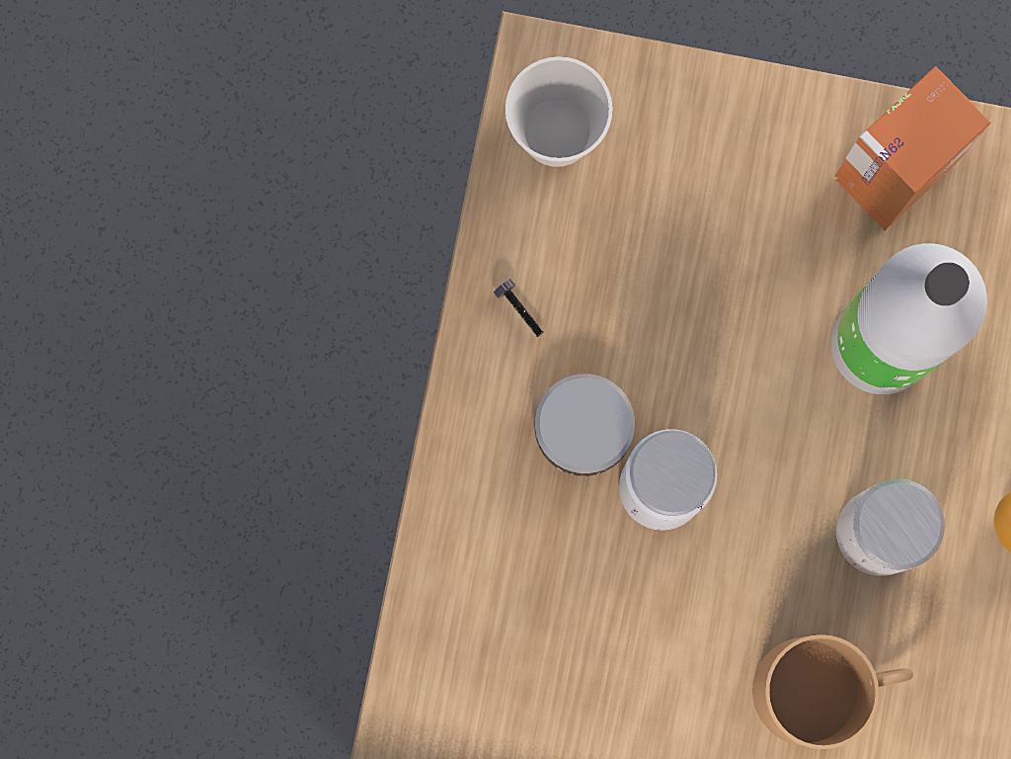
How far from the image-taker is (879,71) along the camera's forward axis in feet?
9.637

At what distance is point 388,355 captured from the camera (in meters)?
2.892

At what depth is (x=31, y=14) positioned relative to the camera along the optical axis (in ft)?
9.683

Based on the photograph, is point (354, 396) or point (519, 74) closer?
point (519, 74)

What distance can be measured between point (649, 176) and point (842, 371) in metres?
0.239

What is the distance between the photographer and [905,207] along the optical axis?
1944mm

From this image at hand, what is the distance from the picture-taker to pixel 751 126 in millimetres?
2028

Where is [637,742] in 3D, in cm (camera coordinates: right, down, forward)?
(11.2, 30.7, 195.9)

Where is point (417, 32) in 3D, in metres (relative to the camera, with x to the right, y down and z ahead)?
(-0.112, -0.442, 2.946)

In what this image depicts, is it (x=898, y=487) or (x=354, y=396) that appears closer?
(x=898, y=487)

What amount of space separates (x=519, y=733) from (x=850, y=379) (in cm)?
41.4

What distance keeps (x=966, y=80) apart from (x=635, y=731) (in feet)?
4.193

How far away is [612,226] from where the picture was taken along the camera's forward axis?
79.41 inches

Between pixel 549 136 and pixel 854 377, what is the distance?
0.337 meters

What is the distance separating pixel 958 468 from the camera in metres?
1.988

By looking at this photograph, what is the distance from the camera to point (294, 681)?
9.318 ft

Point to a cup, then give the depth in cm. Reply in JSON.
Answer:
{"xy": [559, 110], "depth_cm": 202.7}

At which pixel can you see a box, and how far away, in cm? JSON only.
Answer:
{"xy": [910, 147], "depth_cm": 186.7}
